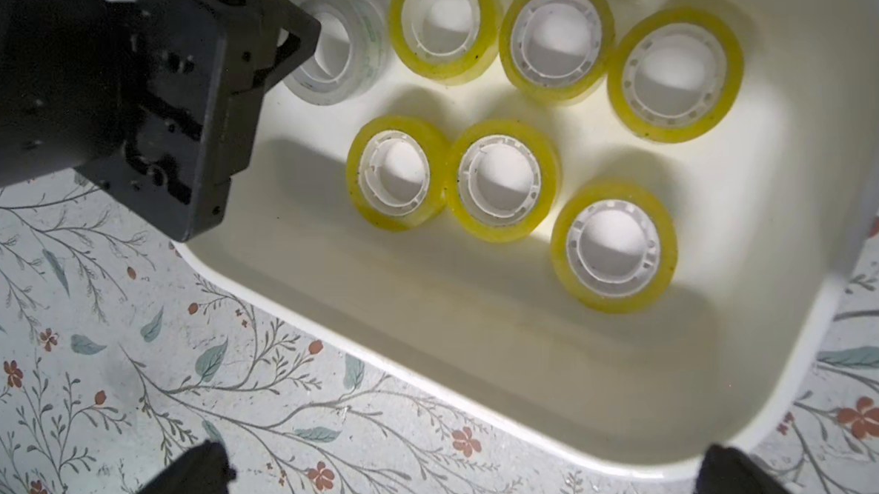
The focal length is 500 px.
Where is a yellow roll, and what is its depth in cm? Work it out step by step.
Pixel: (665, 112)
Endpoints: (630, 30), (720, 119)
Size in pixels = √((720 − 630)² + (119 − 30)²) = 127 px
Actual size ≈ 4.5 cm
Distance from the camera = focal length × actual size ÷ size in pixels = 500 × 4.5 ÷ 127 = 17.7 cm
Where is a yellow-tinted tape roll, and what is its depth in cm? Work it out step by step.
Pixel: (616, 282)
Endpoints: (614, 180), (614, 312)
Size in pixels = 312 − 180 = 132 px
Actual size ≈ 4.9 cm
Distance from the camera = focal length × actual size ÷ size in pixels = 500 × 4.9 ÷ 132 = 18.6 cm
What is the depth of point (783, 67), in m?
0.190
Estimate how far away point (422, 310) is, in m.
0.219
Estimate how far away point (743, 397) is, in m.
0.159
